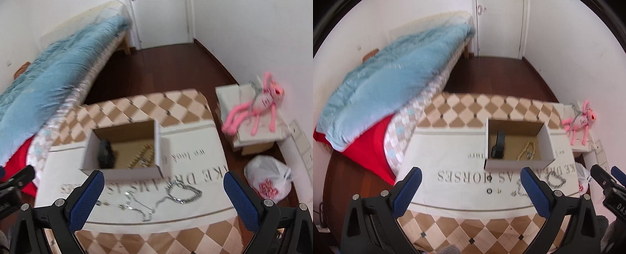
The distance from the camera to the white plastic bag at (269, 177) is 0.485 m.
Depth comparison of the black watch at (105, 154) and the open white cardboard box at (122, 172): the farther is the black watch.
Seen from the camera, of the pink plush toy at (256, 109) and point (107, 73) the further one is point (107, 73).
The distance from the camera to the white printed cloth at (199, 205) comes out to 0.259 m.
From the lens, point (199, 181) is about 0.294 m away.
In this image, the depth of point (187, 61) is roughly 1.595 m.
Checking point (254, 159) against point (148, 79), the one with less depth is point (254, 159).
